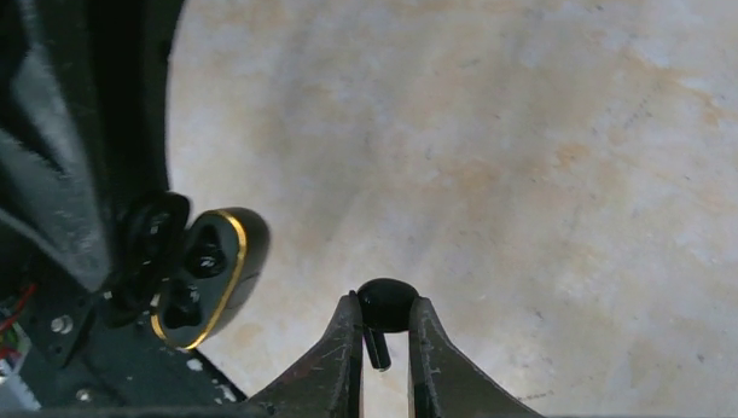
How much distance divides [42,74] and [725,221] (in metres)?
0.251

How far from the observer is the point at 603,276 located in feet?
0.747

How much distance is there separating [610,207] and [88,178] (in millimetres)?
206

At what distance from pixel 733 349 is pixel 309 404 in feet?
0.663

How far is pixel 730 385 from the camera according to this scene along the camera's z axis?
19.7 cm

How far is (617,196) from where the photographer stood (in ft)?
0.755

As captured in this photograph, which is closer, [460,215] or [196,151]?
[460,215]

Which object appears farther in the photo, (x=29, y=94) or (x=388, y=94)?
(x=388, y=94)

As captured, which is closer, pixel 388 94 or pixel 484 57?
pixel 484 57

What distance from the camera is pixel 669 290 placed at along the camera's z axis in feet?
0.701

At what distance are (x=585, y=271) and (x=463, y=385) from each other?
6.74 inches

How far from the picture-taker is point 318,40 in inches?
12.90

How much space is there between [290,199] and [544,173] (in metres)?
0.150

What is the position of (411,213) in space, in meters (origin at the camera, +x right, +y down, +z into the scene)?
(0.023, 0.003, 0.280)

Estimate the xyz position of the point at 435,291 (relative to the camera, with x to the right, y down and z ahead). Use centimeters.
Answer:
(3.5, 4.3, 26.6)

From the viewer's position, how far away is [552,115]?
25.0cm

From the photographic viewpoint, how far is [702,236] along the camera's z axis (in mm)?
211

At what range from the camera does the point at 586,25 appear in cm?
24.9

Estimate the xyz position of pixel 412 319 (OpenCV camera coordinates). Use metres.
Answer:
(0.010, 0.026, 0.122)

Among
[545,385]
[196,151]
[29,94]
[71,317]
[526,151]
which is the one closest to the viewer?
[29,94]

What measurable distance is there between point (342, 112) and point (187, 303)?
0.529 feet

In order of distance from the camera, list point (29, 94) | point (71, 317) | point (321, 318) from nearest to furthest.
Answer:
point (29, 94)
point (321, 318)
point (71, 317)

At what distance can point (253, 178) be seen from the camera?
0.337 metres
